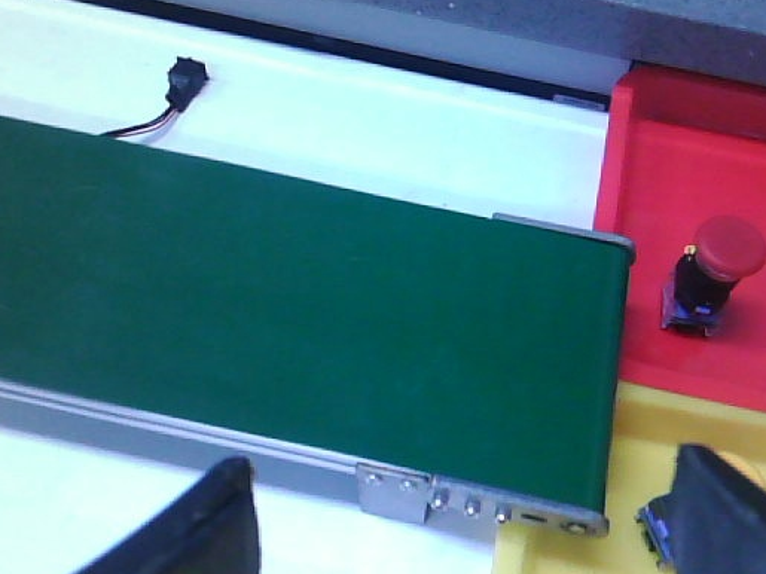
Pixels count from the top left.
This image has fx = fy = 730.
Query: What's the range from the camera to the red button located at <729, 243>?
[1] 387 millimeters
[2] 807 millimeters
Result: [1]
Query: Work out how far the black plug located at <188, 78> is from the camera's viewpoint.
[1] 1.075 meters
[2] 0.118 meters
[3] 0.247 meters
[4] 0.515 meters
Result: [4]
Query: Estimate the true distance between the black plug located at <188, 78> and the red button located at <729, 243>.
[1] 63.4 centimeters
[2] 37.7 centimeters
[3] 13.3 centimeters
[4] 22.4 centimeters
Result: [2]
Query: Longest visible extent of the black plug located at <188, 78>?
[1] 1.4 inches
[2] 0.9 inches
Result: [1]
